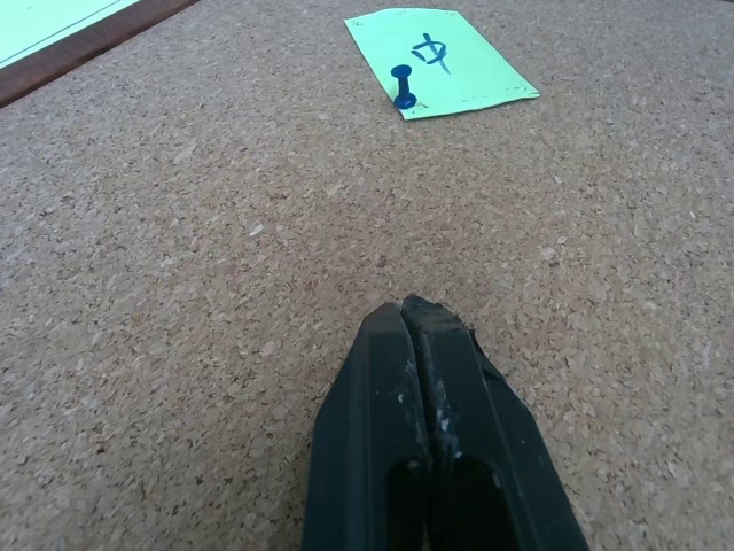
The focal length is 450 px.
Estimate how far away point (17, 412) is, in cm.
9.2
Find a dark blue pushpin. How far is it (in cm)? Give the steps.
Pixel: (404, 90)
Edges: (402, 64), (405, 108)
Size in pixels = √((405 - 402)² + (108 - 64)²) = 44 px
True size ≈ 1.4 cm
Distance = focal length · true size / size in pixels = 450 · 1.4 / 44 = 14.3 cm
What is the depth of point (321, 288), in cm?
11.1
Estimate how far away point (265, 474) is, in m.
0.086
